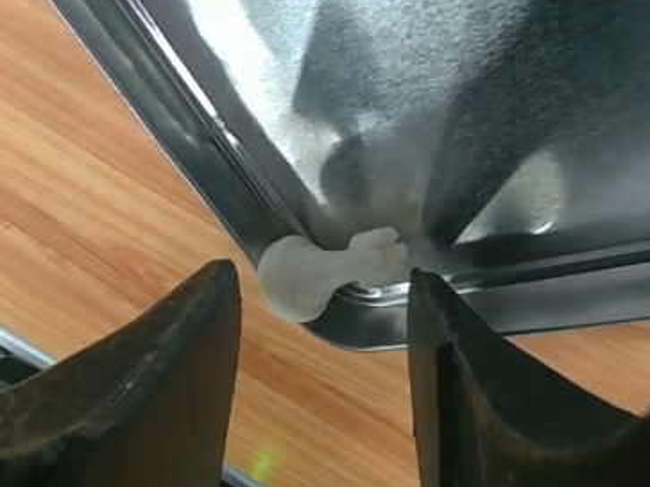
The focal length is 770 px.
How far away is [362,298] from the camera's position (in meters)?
0.162

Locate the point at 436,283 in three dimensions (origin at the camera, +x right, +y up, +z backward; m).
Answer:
(0.019, -0.007, -0.130)

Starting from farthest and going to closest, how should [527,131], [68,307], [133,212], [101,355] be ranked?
[68,307], [133,212], [527,131], [101,355]

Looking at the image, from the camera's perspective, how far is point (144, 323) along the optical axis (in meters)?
0.116

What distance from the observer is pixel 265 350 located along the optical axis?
0.205m

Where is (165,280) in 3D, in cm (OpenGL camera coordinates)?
(-4.1, -0.9, -20.0)

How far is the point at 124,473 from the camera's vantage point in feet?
0.257

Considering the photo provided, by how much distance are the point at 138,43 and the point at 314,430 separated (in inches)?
5.00

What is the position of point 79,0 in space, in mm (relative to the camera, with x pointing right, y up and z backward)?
(-43, 43, -135)

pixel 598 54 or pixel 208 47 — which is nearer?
pixel 598 54

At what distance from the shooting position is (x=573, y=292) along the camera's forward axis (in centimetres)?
13.9

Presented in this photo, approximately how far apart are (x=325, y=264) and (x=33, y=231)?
0.097 meters

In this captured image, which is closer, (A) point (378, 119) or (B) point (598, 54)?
(B) point (598, 54)

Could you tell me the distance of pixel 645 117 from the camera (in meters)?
0.115

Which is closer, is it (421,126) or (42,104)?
(421,126)

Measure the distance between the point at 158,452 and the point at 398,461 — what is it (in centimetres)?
13.7

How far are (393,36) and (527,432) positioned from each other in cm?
7.3

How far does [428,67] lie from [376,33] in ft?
0.033

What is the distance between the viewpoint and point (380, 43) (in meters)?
0.124

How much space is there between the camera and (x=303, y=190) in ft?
0.503

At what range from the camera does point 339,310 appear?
164mm

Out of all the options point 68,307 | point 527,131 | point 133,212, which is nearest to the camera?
point 527,131

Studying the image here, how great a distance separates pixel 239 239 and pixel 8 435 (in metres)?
0.084
